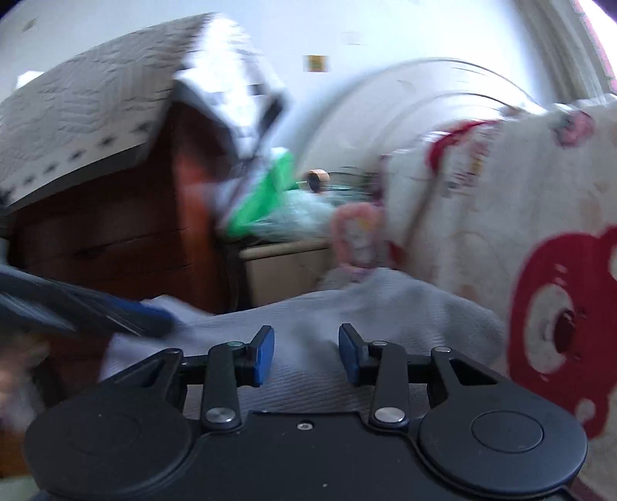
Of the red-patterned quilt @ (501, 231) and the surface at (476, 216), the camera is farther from the surface at (476, 216).
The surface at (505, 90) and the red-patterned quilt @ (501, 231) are 137.5 cm apart.
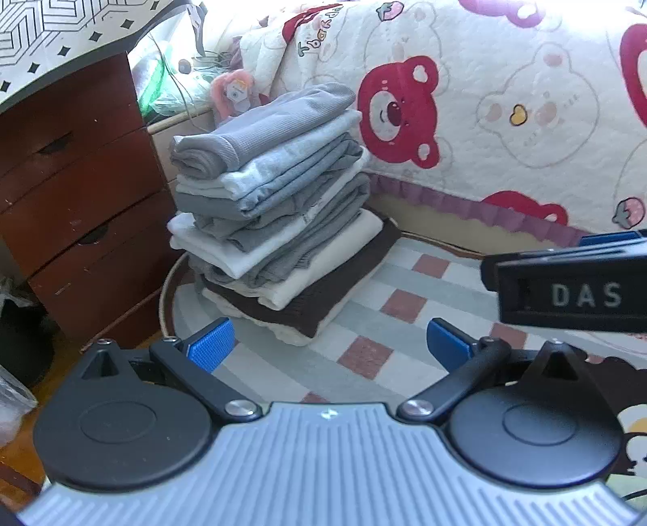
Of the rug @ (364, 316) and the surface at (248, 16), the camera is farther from the surface at (248, 16).
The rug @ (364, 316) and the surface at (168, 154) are 66.1 cm apart.
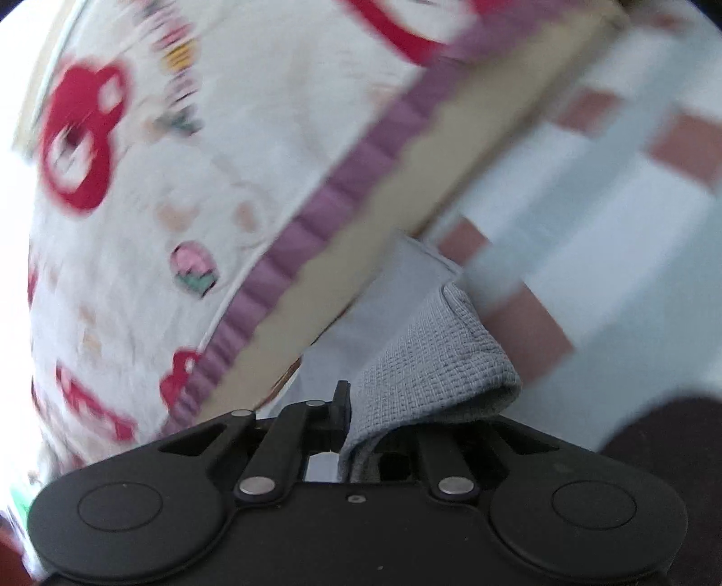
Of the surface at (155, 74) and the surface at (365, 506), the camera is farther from the surface at (155, 74).
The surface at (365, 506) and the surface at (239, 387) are 50.2 cm apart.
